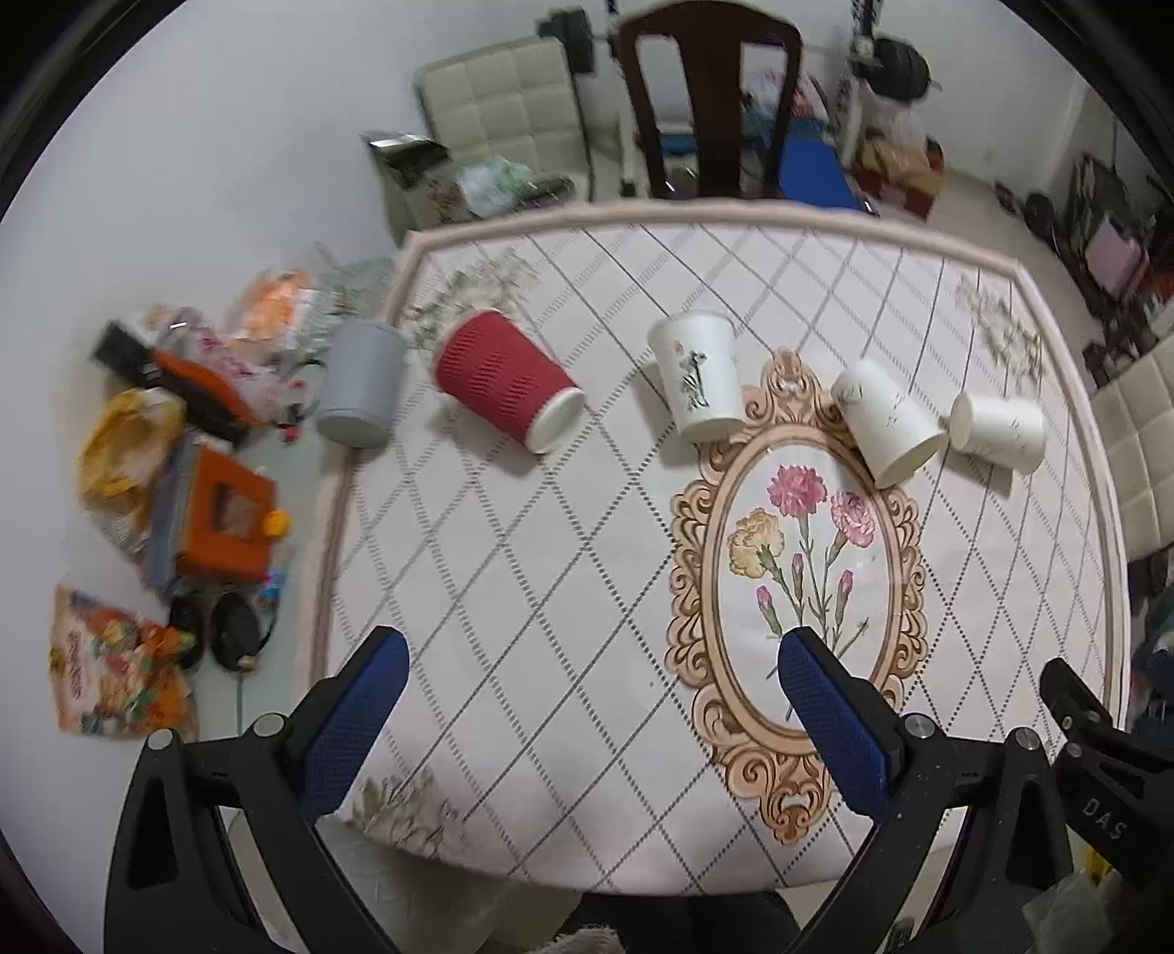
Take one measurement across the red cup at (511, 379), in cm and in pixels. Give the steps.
True size ≈ 7.1 cm
Opposite edges: (478, 415), (539, 349)
Size in the image = √((539 - 478)² + (415 - 349)²) = 90 px
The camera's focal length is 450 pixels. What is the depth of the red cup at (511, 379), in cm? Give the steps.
Distance = focal length × true size / size in the image = 450 × 7.1 / 90 = 35.5 cm
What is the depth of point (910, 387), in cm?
34.2
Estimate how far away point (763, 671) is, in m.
0.293
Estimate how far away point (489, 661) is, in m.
0.327
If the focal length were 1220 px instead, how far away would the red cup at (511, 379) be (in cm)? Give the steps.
Distance = focal length × true size / size in the image = 1220 × 7.1 / 90 = 96.2 cm
